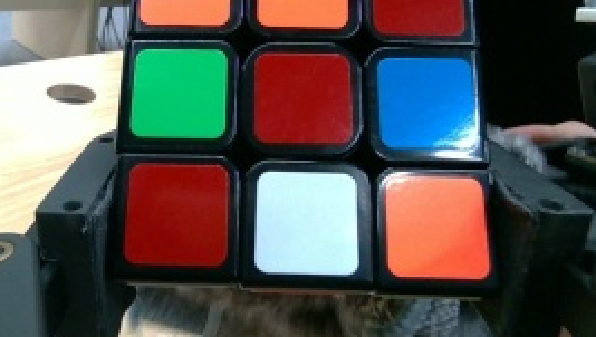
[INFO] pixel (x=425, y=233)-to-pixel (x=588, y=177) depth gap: 10.9 cm.
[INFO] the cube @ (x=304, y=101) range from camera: 8.2 cm.
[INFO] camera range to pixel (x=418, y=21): 8.7 cm.
